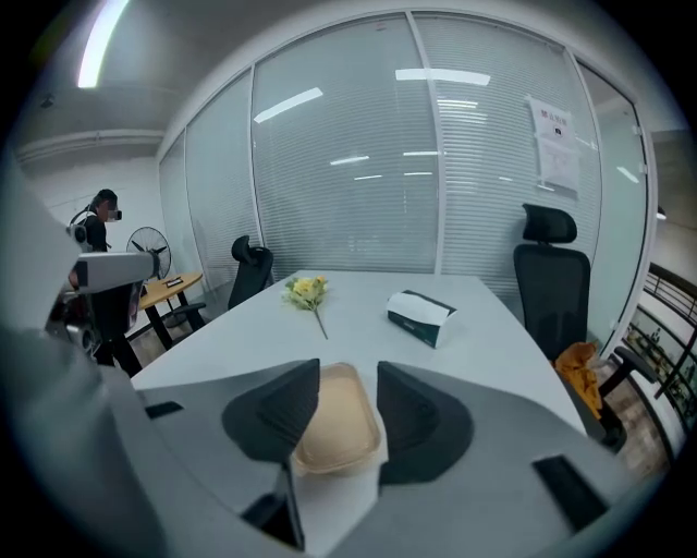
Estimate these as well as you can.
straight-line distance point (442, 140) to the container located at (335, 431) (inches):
40.1
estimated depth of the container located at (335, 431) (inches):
7.7
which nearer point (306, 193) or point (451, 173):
point (451, 173)
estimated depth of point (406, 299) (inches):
15.7
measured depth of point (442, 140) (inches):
21.4
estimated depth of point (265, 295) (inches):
26.6
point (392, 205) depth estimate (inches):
28.9
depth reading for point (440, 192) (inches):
25.0
